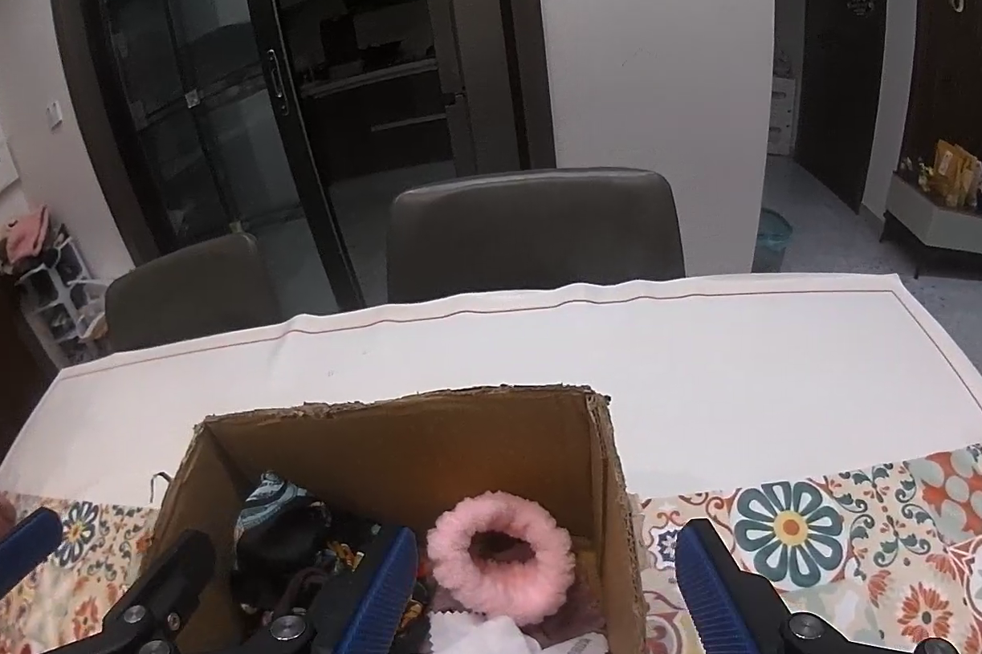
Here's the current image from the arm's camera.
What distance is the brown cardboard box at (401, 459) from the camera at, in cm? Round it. roughly 27 centimetres
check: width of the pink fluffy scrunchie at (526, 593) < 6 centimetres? no
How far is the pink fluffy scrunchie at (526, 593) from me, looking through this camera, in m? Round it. roughly 0.27 metres
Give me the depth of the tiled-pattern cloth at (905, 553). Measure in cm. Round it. roughly 30 centimetres
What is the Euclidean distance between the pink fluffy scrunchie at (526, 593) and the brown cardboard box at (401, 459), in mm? roughly 104 millimetres
